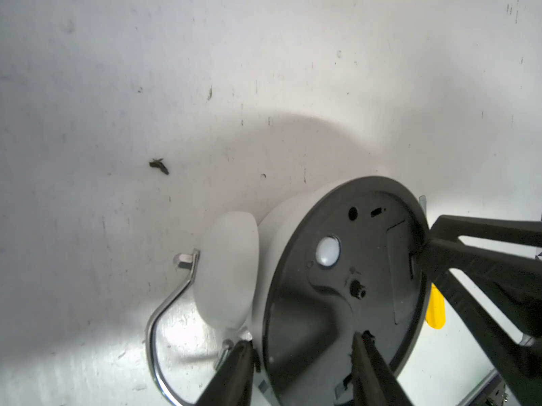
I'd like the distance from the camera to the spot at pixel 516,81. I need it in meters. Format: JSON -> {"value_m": 0.312}
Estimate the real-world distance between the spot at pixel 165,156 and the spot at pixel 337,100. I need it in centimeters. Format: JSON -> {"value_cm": 11.8}
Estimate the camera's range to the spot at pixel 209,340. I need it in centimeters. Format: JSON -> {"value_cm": 12.7}
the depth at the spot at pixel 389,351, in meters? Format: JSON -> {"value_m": 0.126}
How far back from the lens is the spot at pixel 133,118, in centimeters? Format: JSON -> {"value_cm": 10.6}
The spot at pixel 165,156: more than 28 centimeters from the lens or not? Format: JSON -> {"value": false}
